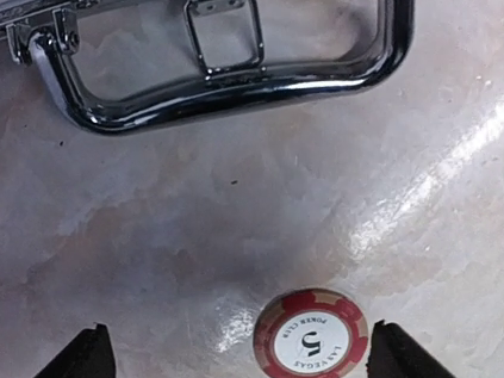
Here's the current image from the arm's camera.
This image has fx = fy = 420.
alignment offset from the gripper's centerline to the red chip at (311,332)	Right: 1.0 inches and down: 1.1 inches.
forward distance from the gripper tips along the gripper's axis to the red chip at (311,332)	1.1 inches.
